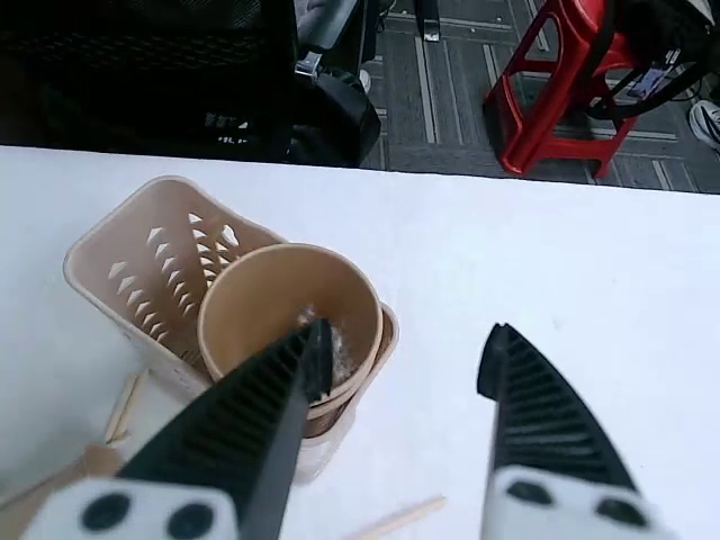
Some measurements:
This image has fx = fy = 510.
Depth of the nested cups at [294, 305] from the viewer? In millimetres, please. Just the number. Answer: 258
Estimate the real-world distance between the surface at [698, 255] and the red stool at [563, 79]. In millimetres, please. Just the number. Answer: 706
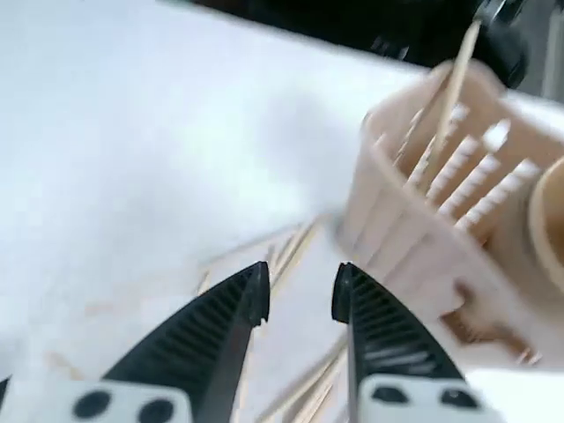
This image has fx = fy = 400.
Depth of the chopstick at [454, 79] from the viewer? In millimetres, please. Just the number. Answer: 211
Estimate the real-world distance between the surface at [142, 210] and the chopstick at [454, 79]. In millimetres, please. Just the number. Answer: 254
